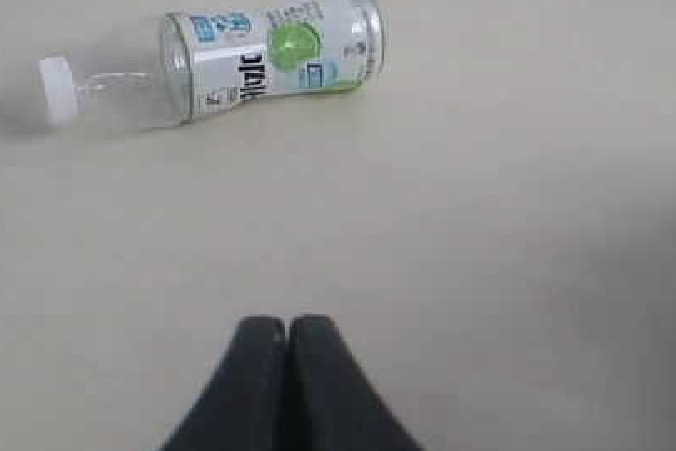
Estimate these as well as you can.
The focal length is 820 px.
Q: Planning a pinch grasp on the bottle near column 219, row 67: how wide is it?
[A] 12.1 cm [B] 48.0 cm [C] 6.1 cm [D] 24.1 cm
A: [C]
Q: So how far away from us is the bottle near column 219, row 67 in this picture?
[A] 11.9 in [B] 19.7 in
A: [B]
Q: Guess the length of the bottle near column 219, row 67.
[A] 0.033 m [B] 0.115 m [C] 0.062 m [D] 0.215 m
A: [D]
